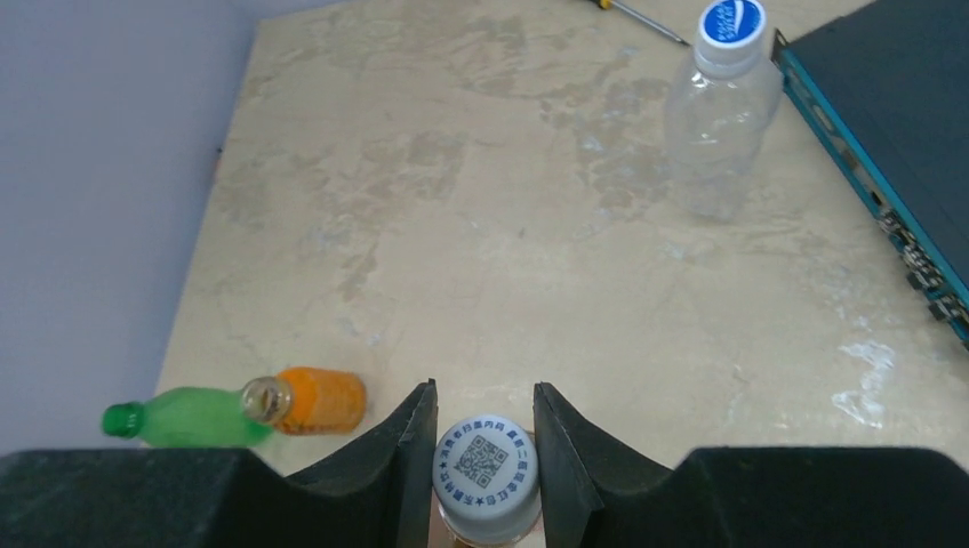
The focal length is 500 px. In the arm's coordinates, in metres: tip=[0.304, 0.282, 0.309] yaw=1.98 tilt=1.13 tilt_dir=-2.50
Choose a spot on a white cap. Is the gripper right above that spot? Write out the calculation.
White cap: at (731, 27)
Where the gripper would land: (644, 433)
Offset right in the image ~ 0.092 m
Offset up in the image ~ 0.175 m
Image right, in the arm's axes = (cos(yaw), sin(yaw)) = (cos(1.98), sin(1.98)) = (-0.398, 0.917)
Image up, in the arm's axes = (-sin(yaw), cos(yaw)) = (-0.917, -0.398)
Move = offset right * image right + offset up * image up = 0.092 * (-0.398, 0.917) + 0.175 * (-0.917, -0.398) = (-0.197, 0.015) m
New position = tip + move = (0.304, 0.282) + (-0.197, 0.015) = (0.107, 0.297) m
Distance to move = sqrt((-0.197)**2 + 0.015**2) = 0.198 m
Lined up (within 0.02 m)? 0.198 >= 0.02, so no
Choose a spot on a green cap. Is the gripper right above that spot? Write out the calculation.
Green cap: at (122, 419)
Where the gripper would land: (644, 433)
Offset right in the image ~ -0.402 m
Offset up in the image ~ 0.013 m
Image right, in the arm's axes = (cos(yaw), sin(yaw)) = (cos(1.98), sin(1.98)) = (-0.398, 0.917)
Image up, in the arm's axes = (-sin(yaw), cos(yaw)) = (-0.917, -0.398)
Move = offset right * image right + offset up * image up = -0.402 * (-0.398, 0.917) + 0.013 * (-0.917, -0.398) = (0.148, -0.374) m
New position = tip + move = (0.304, 0.282) + (0.148, -0.374) = (0.452, -0.092) m
Distance to move = sqrt(0.148**2 + (-0.374)**2) = 0.402 m
Lined up (within 0.02 m)? 0.402 >= 0.02, so no
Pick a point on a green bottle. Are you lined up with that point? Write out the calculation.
Green bottle: at (193, 417)
Where the gripper would land: (644, 433)
Offset right in the image ~ -0.389 m
Offset up in the image ~ 0.018 m
Image right, in the arm's axes = (cos(yaw), sin(yaw)) = (cos(1.98), sin(1.98)) = (-0.398, 0.917)
Image up, in the arm's axes = (-sin(yaw), cos(yaw)) = (-0.917, -0.398)
Move = offset right * image right + offset up * image up = -0.389 * (-0.398, 0.917) + 0.018 * (-0.917, -0.398) = (0.138, -0.364) m
New position = tip + move = (0.304, 0.282) + (0.138, -0.364) = (0.442, -0.082) m
Distance to move = sqrt(0.138**2 + (-0.364)**2) = 0.389 m
Lined up (within 0.02 m)? 0.389 >= 0.02, so no
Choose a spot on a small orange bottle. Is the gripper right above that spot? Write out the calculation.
Small orange bottle: at (307, 400)
Where the gripper would land: (644, 433)
Offset right in the image ~ -0.270 m
Offset up in the image ~ 0.031 m
Image right, in the arm's axes = (cos(yaw), sin(yaw)) = (cos(1.98), sin(1.98)) = (-0.398, 0.917)
Image up, in the arm's axes = (-sin(yaw), cos(yaw)) = (-0.917, -0.398)
Move = offset right * image right + offset up * image up = -0.270 * (-0.398, 0.917) + 0.031 * (-0.917, -0.398) = (0.079, -0.260) m
New position = tip + move = (0.304, 0.282) + (0.079, -0.260) = (0.383, 0.022) m
Distance to move = sqrt(0.079**2 + (-0.260)**2) = 0.272 m
Lined up (within 0.02 m)? 0.272 >= 0.02, so no
